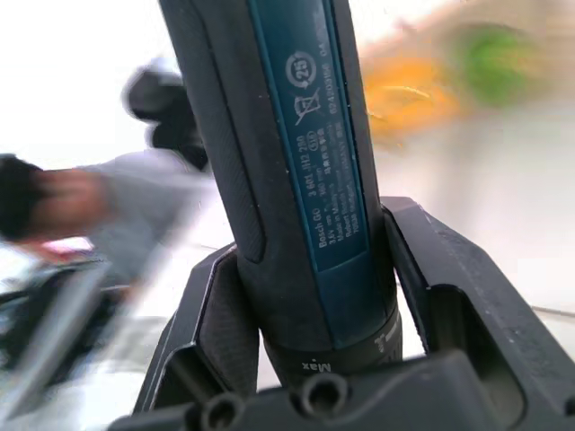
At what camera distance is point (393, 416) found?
0.137ft

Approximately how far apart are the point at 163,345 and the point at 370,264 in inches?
1.67

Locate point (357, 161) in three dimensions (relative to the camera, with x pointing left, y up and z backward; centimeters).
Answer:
(-1.3, 1.0, -6.5)

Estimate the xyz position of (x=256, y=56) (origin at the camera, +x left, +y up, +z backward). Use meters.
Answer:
(0.005, 0.025, -0.055)

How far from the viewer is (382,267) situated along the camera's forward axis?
7.5cm

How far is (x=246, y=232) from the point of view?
6.8 cm

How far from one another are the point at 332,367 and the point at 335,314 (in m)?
0.014

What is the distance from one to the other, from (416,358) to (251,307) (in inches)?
1.74

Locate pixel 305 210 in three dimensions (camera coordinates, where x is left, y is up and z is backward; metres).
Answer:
(-0.003, 0.000, -0.063)

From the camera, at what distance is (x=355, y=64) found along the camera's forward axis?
6.1 cm

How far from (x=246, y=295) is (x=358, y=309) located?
2.5 centimetres

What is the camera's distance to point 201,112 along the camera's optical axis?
62 millimetres

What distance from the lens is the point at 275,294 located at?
72 mm

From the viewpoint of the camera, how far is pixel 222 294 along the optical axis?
0.241 feet

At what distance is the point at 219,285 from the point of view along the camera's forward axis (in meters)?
0.074

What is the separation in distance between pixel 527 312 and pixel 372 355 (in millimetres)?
35

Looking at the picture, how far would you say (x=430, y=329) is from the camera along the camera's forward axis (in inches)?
2.37

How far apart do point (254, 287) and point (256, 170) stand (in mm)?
27
